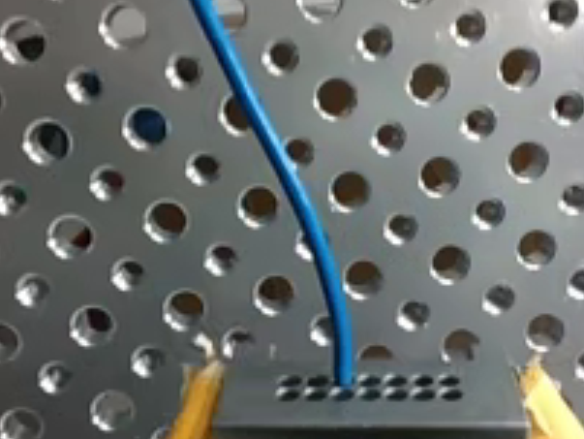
- For this image, determine the depth of the dark multi-pin connector seen at (367, 411).
- 12 centimetres
- What depth does the camera see pixel (59, 100) at?
- 19 centimetres
- 13 centimetres — is pixel (18, 10) closer than that to the camera? Return a boolean.
- false
- What's the depth to pixel (402, 158)?
- 19 centimetres
- Taking depth into account, what's the distance between pixel (15, 161) and the dark multi-pin connector seen at (367, 411)?
- 10 centimetres
- What's the distance to pixel (332, 187) from the camera position?
- 19 centimetres
- Depth estimate for pixel (219, 91), please.
- 19 centimetres
- Quick one: depth of pixel (114, 138)?
- 19 centimetres
